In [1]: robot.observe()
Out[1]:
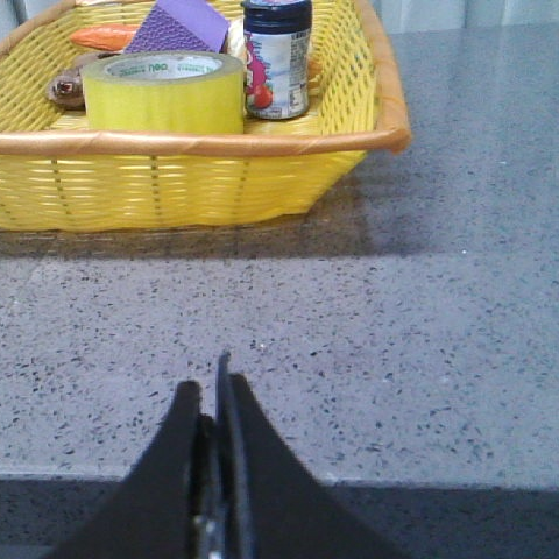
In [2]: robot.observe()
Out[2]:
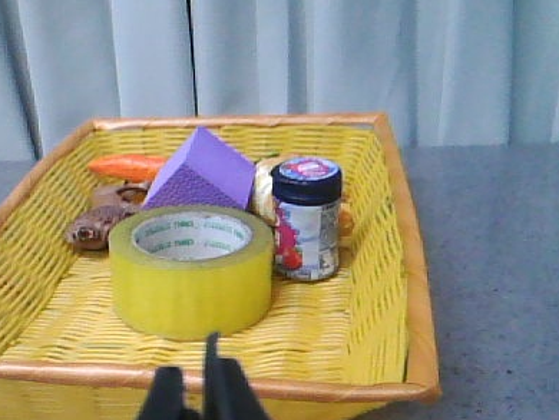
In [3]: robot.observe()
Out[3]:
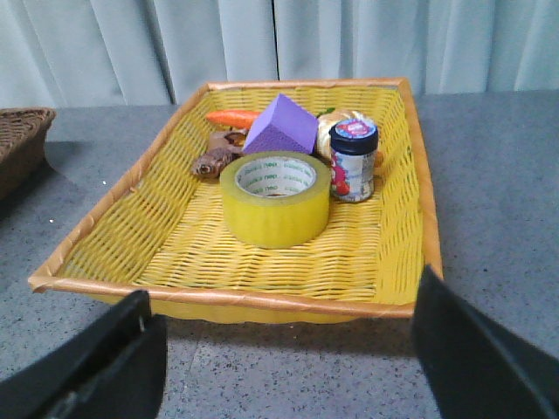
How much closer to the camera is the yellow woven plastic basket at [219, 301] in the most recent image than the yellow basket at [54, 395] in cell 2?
54 mm
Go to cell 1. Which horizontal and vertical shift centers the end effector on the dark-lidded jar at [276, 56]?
46 mm to the right, 67 mm up
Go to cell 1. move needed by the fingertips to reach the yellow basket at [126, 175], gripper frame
40 mm to the left, 16 mm up, 168 mm forward
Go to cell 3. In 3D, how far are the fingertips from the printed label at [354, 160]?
333 mm
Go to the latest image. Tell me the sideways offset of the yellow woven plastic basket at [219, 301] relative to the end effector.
42 mm to the left
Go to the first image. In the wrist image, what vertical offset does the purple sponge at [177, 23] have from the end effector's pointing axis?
89 mm up
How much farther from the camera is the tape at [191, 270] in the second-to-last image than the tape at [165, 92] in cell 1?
77 mm
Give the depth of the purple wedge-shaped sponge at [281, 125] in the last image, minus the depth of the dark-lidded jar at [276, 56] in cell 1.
68 mm
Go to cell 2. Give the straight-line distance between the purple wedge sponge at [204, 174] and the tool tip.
415 mm
